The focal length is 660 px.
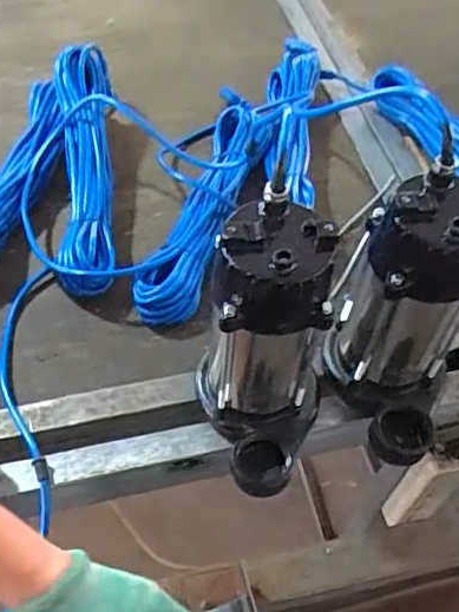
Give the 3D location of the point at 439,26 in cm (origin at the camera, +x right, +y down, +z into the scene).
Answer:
(35.7, -47.6, 118.7)

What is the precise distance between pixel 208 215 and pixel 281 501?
876 millimetres

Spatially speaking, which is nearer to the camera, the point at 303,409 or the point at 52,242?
the point at 303,409

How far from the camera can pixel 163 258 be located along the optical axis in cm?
75.0

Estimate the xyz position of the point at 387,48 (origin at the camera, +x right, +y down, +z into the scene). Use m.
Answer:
(0.266, -0.434, 1.169)

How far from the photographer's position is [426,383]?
0.668m

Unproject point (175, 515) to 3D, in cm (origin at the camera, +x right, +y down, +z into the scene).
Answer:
(-12.3, 47.6, 147.5)

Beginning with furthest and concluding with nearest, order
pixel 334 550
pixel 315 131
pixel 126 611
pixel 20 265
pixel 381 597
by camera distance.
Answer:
pixel 315 131 > pixel 20 265 > pixel 381 597 > pixel 334 550 > pixel 126 611

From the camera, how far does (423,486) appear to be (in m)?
0.793

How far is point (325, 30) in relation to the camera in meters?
1.137

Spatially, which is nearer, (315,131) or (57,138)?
(57,138)

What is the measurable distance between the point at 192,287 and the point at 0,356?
0.721 ft

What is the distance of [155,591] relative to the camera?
466 mm

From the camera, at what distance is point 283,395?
63.6 cm

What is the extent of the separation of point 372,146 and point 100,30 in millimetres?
493

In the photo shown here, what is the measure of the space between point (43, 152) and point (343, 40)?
566 mm

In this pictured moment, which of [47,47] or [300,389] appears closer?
[300,389]

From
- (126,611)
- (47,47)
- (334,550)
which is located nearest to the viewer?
(126,611)

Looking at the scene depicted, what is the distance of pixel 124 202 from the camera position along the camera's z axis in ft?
2.797

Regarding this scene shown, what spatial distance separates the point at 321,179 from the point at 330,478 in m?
0.822

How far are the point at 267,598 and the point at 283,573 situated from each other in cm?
2.6

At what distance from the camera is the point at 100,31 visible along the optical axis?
1.116m

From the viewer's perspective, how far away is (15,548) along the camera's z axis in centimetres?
42.0
